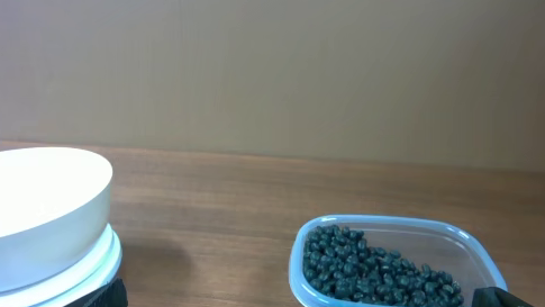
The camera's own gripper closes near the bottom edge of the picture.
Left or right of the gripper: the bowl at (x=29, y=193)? Left.
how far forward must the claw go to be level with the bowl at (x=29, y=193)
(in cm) 25.5 cm.
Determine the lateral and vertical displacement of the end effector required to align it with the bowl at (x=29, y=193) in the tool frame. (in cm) Left by 28.5 cm and down by 10.6 cm.
